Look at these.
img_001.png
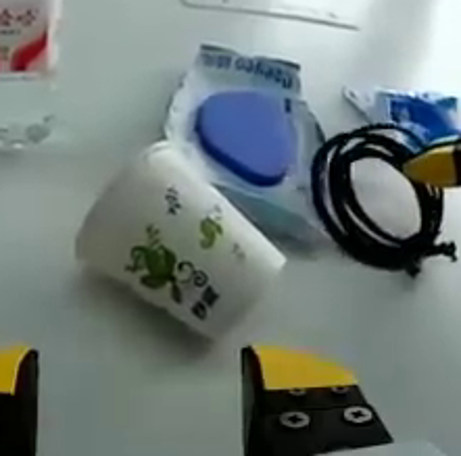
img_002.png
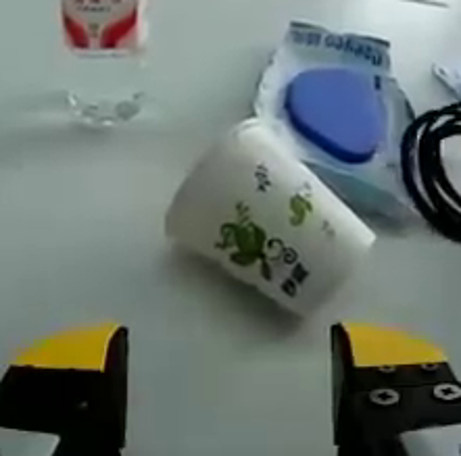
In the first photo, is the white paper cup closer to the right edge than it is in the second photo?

No.

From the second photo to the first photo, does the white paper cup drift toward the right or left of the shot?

Left.

